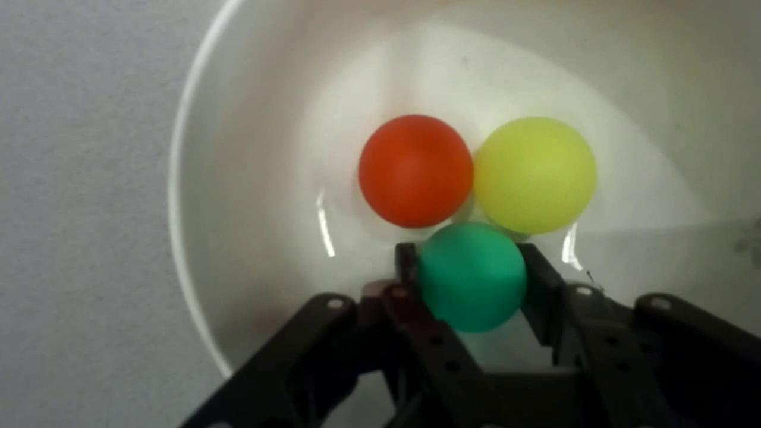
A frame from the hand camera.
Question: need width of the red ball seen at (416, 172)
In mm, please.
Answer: The red ball seen at (416, 172): about 40 millimetres.

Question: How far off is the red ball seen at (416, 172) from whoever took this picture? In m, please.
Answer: It's 0.144 metres away.

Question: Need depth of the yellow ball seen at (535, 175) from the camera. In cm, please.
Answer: 13.8 centimetres.

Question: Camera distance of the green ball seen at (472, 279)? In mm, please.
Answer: I'd say 141 millimetres.

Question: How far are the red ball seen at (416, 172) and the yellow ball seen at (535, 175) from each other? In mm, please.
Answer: About 38 millimetres, straight-line.

